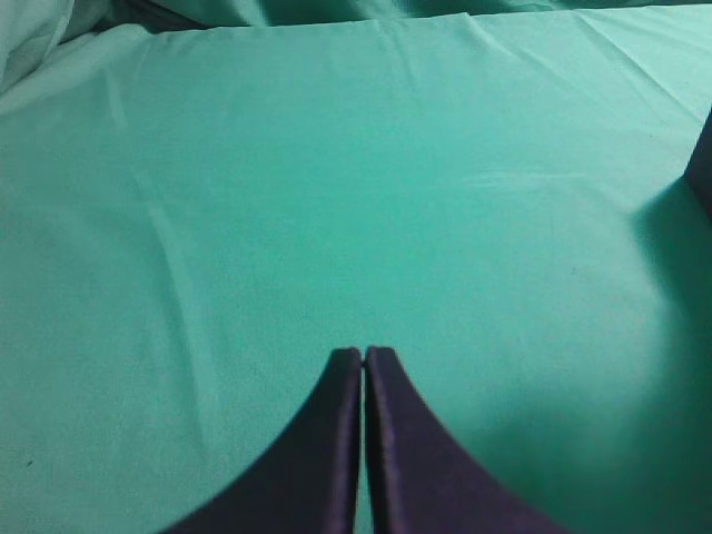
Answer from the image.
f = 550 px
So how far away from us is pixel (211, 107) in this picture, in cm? 47.9cm
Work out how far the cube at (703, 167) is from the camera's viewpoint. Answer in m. 0.353m
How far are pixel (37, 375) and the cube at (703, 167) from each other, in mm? 409mm
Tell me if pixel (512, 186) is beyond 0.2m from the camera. Yes
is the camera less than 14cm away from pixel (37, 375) No
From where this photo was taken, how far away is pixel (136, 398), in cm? 27.2cm
